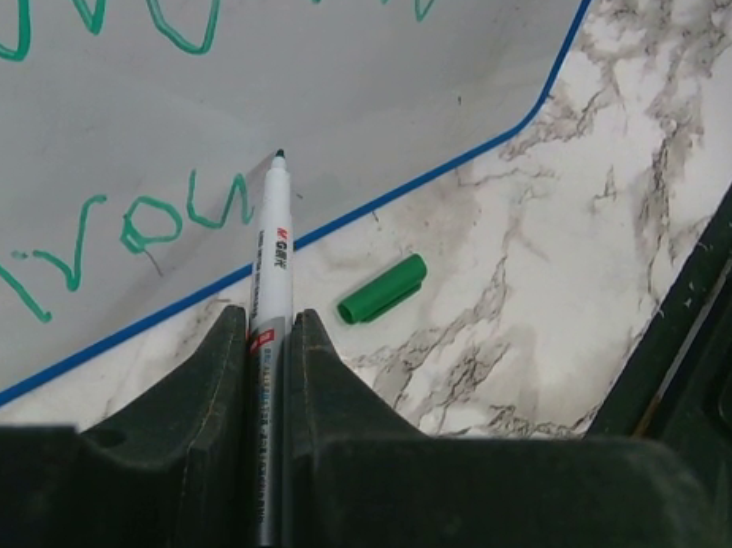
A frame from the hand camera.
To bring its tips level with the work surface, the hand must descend 8.8 cm.
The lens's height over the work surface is 22.9 cm.
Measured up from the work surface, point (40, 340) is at 2.0 cm.
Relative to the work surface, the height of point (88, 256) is 4.3 cm.
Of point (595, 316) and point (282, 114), point (282, 114) is higher.
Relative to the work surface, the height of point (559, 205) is 0.0 cm.
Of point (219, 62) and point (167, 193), point (219, 62) is higher.
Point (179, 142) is 6.8 cm above the work surface.
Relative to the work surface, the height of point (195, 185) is 5.2 cm.
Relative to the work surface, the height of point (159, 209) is 4.9 cm.
